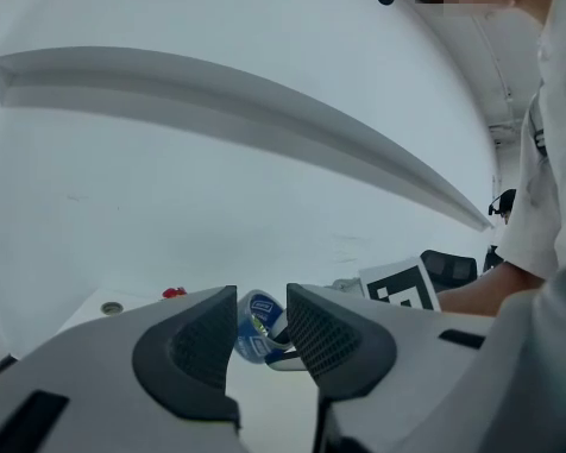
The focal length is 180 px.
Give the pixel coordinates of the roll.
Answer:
(259, 326)

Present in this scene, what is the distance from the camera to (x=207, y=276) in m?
0.565

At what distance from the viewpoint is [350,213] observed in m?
0.762

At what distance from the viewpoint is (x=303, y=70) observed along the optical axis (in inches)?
16.17

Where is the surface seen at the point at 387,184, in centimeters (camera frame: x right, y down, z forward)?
(53.1, -19.7, 83.9)

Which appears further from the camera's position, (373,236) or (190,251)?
(373,236)

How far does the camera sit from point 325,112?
1.643 ft

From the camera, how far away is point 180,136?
441 millimetres

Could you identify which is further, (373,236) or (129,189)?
(373,236)

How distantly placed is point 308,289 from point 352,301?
2.7 centimetres

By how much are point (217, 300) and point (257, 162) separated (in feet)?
1.756

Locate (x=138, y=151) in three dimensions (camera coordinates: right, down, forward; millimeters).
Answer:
(-426, -212, 400)

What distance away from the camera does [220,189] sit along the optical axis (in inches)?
20.76

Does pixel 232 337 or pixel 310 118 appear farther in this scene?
pixel 310 118

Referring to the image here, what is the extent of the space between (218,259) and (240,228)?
128mm

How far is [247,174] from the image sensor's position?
1.811 ft

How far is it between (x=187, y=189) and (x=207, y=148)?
144 millimetres

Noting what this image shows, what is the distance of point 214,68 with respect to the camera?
33.3 centimetres
